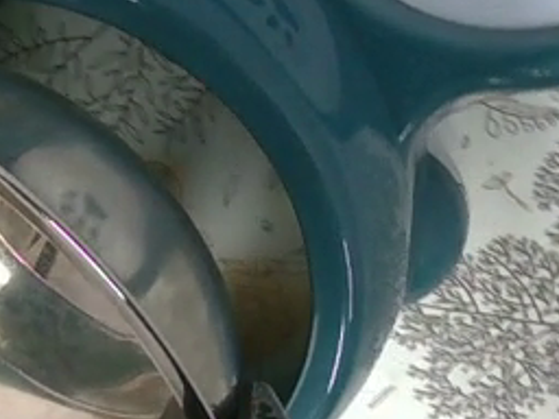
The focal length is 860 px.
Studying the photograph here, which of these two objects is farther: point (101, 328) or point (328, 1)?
point (101, 328)

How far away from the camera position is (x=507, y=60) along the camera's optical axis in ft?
0.539

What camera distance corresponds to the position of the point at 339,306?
148 millimetres

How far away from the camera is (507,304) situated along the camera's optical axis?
216mm

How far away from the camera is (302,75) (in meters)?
0.139

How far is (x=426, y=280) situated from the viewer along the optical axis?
20.7 cm

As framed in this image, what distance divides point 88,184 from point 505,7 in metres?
0.087

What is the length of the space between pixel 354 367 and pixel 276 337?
0.071 m

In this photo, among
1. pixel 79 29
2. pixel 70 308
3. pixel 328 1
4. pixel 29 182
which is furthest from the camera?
pixel 79 29

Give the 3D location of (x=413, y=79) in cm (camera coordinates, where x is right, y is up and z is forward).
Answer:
(2.5, 2.4, 16.6)

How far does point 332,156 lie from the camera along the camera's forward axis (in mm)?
139

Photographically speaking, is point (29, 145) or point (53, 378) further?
point (53, 378)

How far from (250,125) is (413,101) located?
0.045 m

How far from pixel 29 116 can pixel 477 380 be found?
14.3 centimetres

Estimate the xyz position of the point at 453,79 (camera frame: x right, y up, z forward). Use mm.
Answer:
(32, 24, 165)

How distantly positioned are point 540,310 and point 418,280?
0.034 metres

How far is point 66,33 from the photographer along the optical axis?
21.0cm

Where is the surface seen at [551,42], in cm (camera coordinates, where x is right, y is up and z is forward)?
(5.0, 3.0, 16.4)

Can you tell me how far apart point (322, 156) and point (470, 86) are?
0.143ft

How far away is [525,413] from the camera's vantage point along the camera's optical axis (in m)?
0.225

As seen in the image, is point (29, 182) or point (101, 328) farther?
point (101, 328)

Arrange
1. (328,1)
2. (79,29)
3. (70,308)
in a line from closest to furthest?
(328,1) < (70,308) < (79,29)

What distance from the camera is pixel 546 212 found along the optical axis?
0.679 feet
